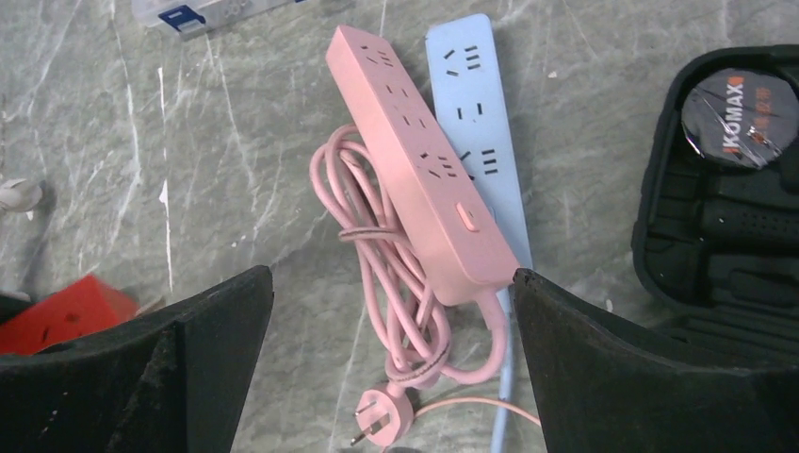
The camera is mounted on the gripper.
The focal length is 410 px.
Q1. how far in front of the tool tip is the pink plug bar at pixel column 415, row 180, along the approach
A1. Roughly 2.9 in.

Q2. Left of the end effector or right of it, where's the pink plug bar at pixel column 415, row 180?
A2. Right.

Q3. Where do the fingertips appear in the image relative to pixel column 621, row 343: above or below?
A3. Above.

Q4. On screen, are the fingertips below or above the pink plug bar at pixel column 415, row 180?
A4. Below.

